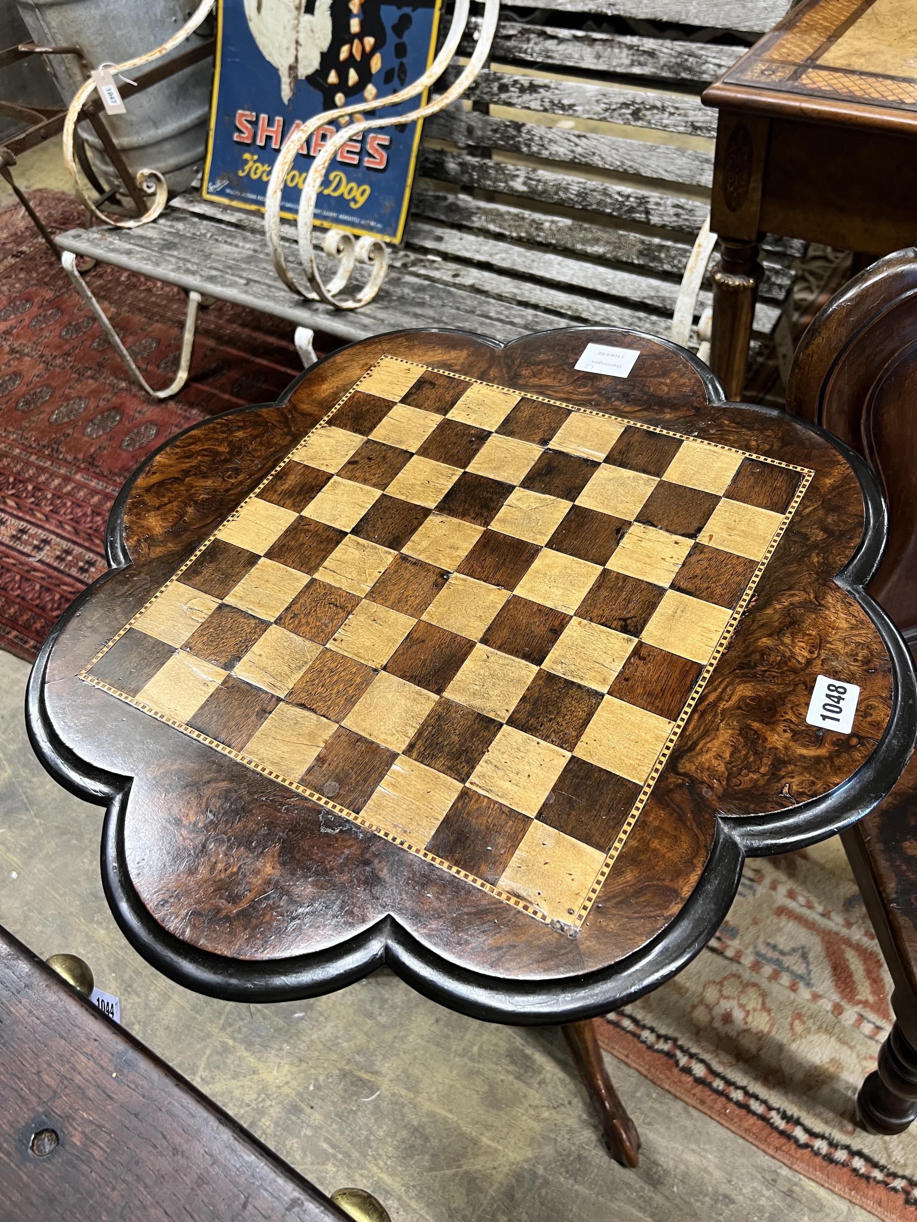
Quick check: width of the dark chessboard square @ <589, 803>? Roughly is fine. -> ~5 centimetres.
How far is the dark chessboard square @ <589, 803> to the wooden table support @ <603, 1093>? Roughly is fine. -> ~33 centimetres.
